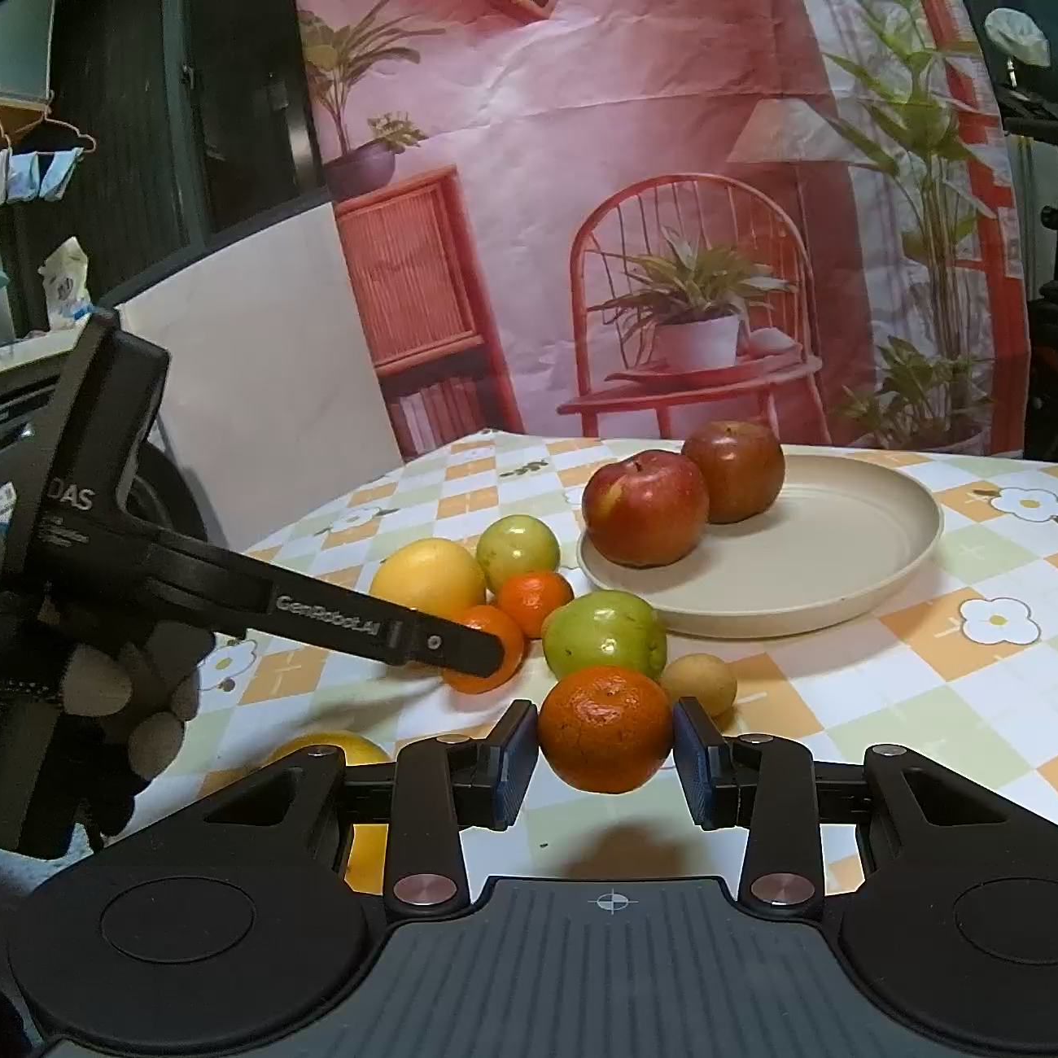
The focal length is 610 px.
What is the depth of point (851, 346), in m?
0.957
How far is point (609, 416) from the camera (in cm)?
97.5
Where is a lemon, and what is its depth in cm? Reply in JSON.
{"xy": [431, 574], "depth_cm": 28.0}
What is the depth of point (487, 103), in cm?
72.1
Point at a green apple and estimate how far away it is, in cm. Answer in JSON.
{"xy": [603, 626], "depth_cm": 22.5}
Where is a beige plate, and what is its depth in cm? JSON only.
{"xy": [847, 531], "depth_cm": 32.0}
